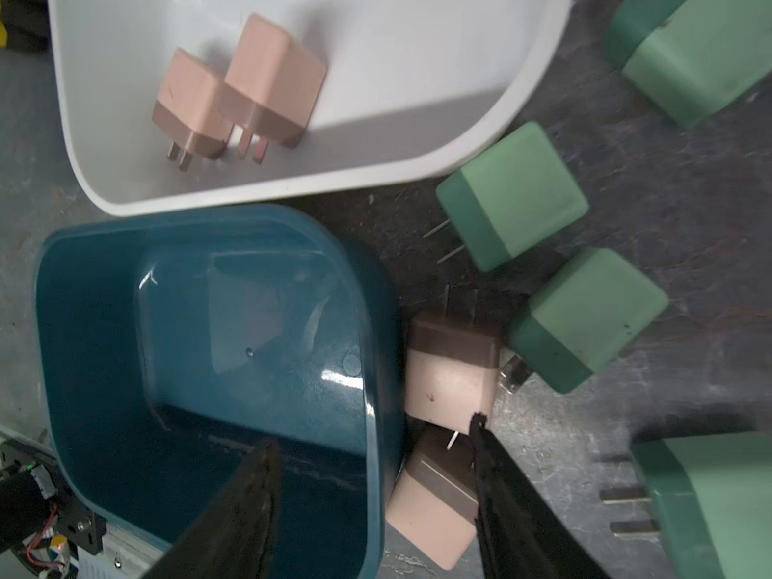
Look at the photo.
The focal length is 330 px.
Please say if the mint green plug @ [513, 197] is on the left or right of the tool.
Answer: Right.
In the image from the wrist camera, what shift lines the gripper up on the white tub @ [437, 58]? Answer in inches.
Answer: 1 inch to the right and 4 inches up.
how far ahead of the gripper tips is the white tub @ [437, 58] along its axis
Answer in inches.
Answer: 5 inches.
Which way is the dark teal rounded plastic tub @ [218, 328], left or right of the gripper jaws?
Answer: Left.
How far ahead of your fingertips is the mint green plug @ [513, 197], counting only the way the gripper faces? Answer in inches.
Answer: 3 inches.
For the gripper to line up with the mint green plug @ [513, 197], what vertical move in the gripper's frame is needed? Answer in inches.
Answer: 2 inches up.
